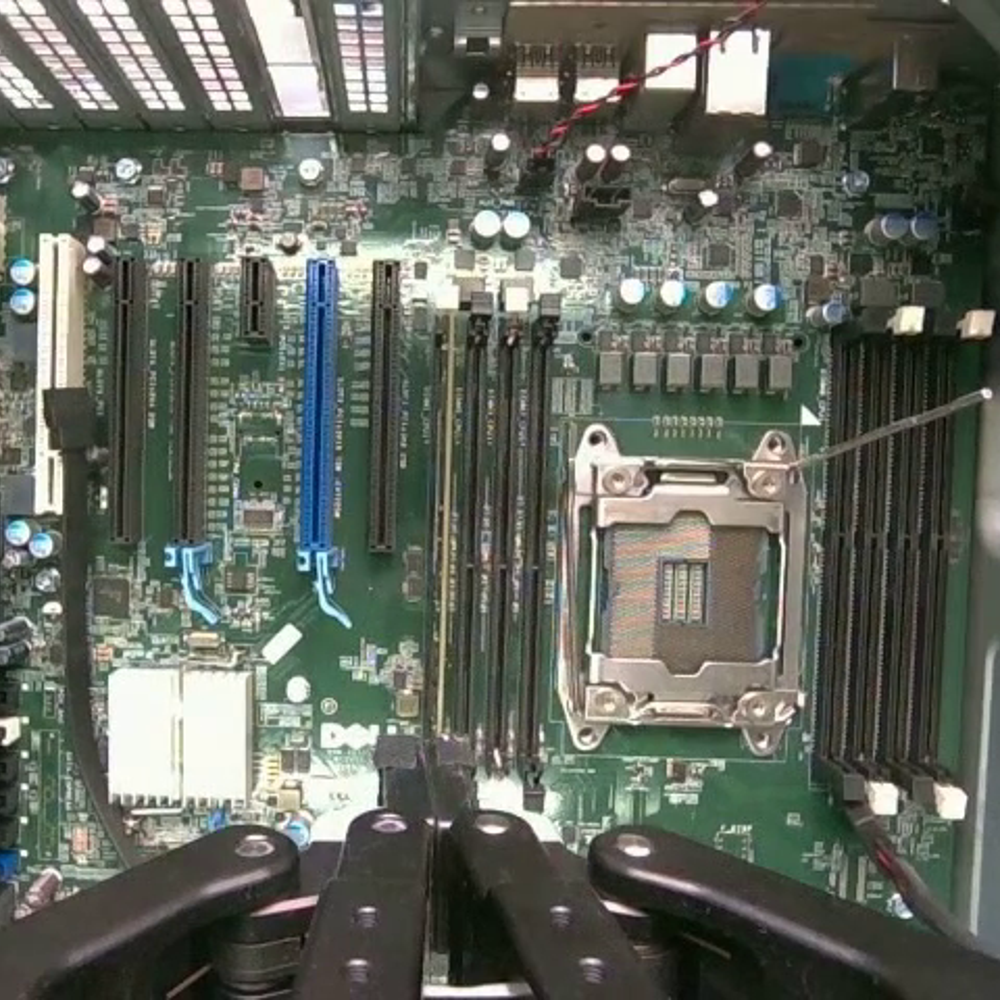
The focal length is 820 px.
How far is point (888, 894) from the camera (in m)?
0.262
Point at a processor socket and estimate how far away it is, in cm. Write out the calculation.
Position in the image: (682, 553)
Opposite edges: (676, 725), (685, 458)
Apparent size = sqrt((685 - 676)^2 + (725 - 458)^2) = 267 px
Real size ≈ 8.4 cm
Depth = focal length * real size / apparent size = 820 * 8.4 / 267 = 25.8 cm
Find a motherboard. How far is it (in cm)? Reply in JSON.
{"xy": [463, 417], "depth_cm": 25.9}
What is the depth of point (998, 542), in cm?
25.0
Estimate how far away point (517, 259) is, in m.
0.258
